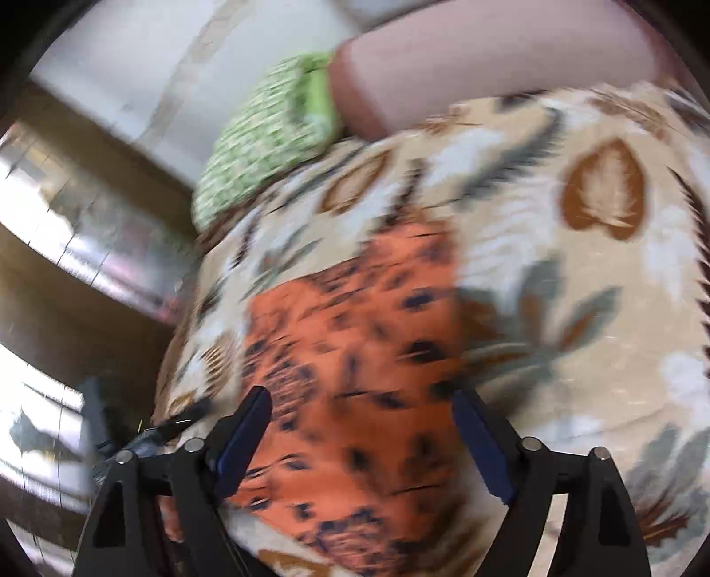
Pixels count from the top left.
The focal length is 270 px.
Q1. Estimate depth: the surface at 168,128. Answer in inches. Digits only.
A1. 29.5

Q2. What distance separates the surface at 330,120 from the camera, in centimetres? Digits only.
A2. 46.1

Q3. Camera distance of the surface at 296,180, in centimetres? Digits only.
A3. 51.7

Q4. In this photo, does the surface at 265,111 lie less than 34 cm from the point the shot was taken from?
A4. No

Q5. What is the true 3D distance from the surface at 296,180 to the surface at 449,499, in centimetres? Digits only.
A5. 58.1

